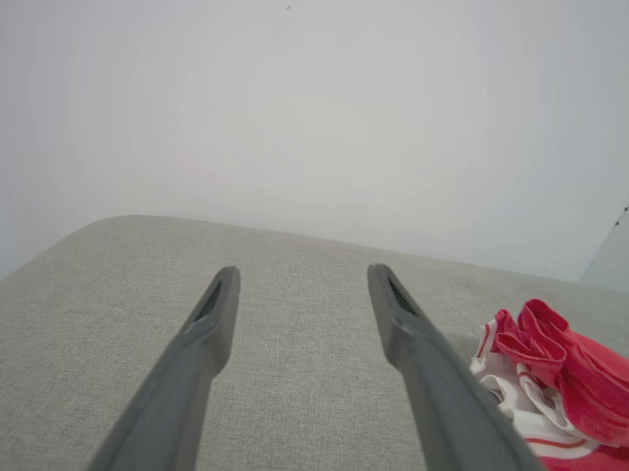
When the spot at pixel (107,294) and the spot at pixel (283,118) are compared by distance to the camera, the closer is the spot at pixel (107,294).
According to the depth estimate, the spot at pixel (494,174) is 645 millimeters from the camera.
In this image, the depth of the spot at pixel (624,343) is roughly 382 millimeters.
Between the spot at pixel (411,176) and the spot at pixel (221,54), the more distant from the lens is the spot at pixel (411,176).
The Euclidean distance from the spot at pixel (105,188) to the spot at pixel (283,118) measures 391 millimeters.
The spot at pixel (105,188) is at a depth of 637 millimeters.
